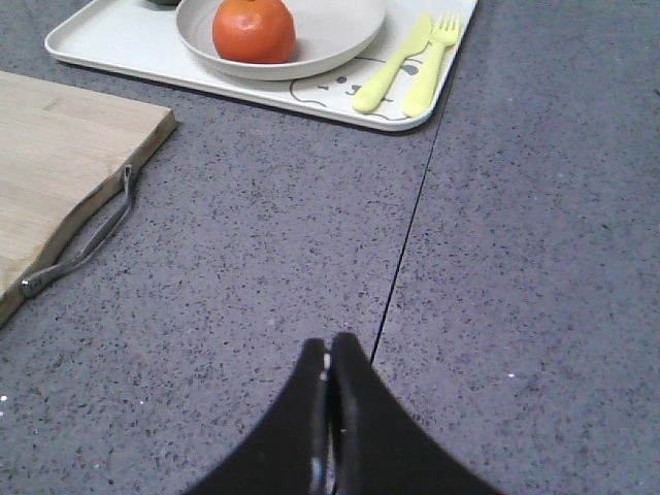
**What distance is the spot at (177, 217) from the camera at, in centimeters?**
35.6 cm.

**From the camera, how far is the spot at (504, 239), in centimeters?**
33.8 cm.

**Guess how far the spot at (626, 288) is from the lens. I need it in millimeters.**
311 mm.

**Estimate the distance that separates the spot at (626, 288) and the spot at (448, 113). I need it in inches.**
7.6 in.

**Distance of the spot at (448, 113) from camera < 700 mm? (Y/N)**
Y.

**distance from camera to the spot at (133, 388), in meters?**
0.277 m.

